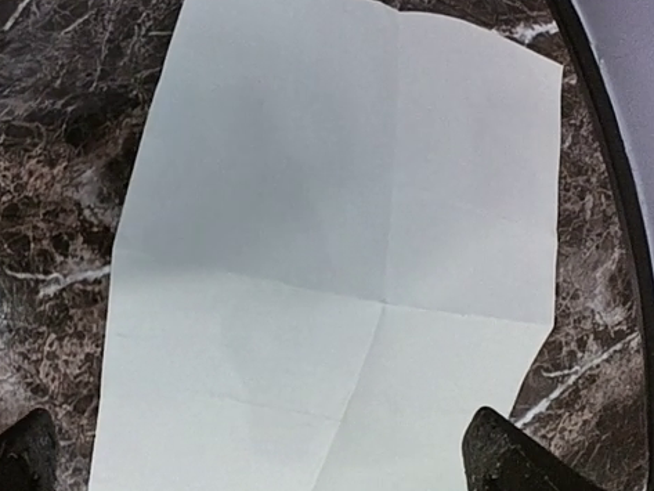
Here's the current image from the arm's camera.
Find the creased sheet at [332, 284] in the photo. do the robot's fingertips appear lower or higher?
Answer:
lower
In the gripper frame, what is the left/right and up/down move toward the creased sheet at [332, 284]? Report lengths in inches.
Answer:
right: 1.1 inches, down: 0.9 inches
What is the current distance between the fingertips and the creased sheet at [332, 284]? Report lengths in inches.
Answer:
3.9 inches
